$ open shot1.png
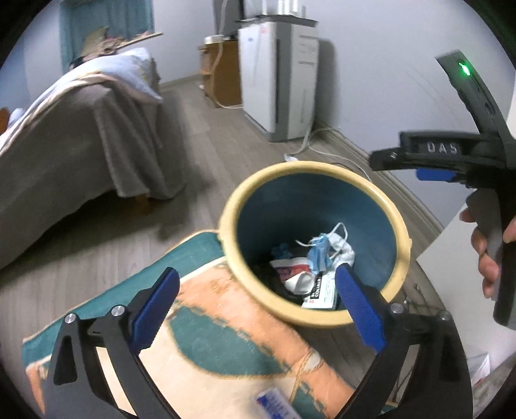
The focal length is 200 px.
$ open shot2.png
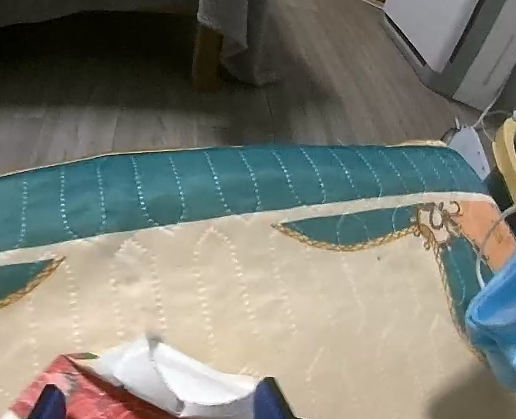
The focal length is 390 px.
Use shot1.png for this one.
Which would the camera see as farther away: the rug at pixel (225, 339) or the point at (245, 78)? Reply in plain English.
Probably the point at (245, 78).
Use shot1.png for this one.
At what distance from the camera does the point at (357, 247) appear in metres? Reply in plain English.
The camera is 0.345 m from the point at (357, 247).
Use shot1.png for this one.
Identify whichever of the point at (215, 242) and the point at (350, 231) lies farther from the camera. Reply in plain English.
The farther one is the point at (350, 231).
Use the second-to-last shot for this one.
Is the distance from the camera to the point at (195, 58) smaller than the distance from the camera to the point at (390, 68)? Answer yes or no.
No.
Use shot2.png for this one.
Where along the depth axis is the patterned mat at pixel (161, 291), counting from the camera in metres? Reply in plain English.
I'd estimate 0.160 m.
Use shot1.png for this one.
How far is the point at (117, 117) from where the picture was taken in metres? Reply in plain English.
It's about 0.359 m away.
